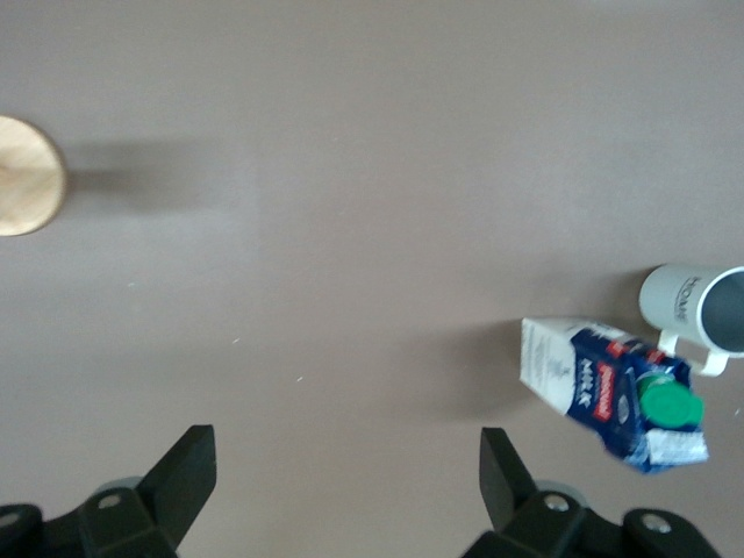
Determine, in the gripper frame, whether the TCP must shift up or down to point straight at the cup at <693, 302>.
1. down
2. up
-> 2.
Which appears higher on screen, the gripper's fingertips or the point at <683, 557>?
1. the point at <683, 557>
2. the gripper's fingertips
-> 2.
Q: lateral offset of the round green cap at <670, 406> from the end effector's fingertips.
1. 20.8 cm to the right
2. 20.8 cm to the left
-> 1.
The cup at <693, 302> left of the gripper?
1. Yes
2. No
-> 2.
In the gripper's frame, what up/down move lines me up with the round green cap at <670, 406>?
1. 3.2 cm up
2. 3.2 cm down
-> 2.
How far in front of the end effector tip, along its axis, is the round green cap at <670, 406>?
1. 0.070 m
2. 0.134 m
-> 2.
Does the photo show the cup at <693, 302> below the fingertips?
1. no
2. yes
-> 1.
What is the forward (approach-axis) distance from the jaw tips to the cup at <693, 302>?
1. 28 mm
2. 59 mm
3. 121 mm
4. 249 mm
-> 4.
